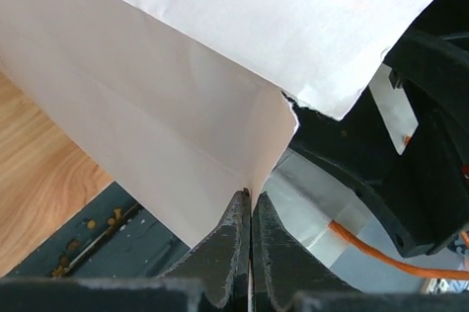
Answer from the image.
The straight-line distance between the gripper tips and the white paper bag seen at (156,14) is 6.8 cm.
